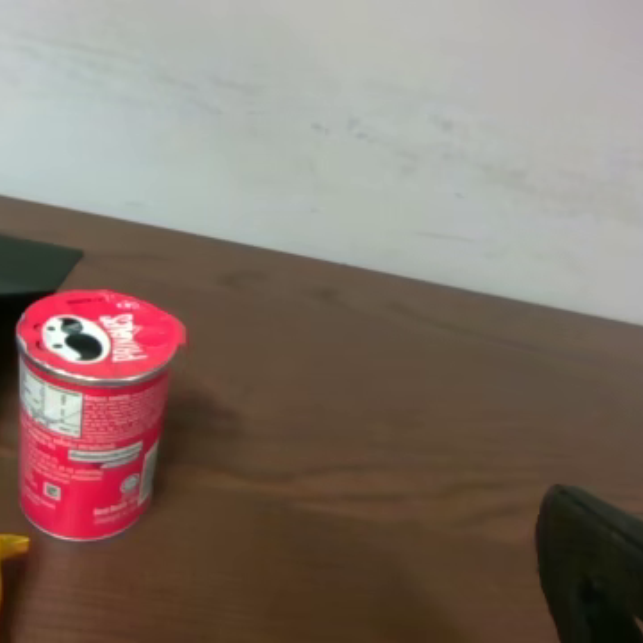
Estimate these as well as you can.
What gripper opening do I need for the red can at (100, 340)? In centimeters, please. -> Roughly 5.9 cm.
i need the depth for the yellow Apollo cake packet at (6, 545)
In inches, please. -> Roughly 9.6 in.
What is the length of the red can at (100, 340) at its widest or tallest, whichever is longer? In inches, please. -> Roughly 4.6 in.
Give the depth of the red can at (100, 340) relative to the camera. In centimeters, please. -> Roughly 25.2 cm.
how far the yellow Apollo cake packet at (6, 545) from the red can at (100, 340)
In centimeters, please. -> Roughly 9.5 cm.
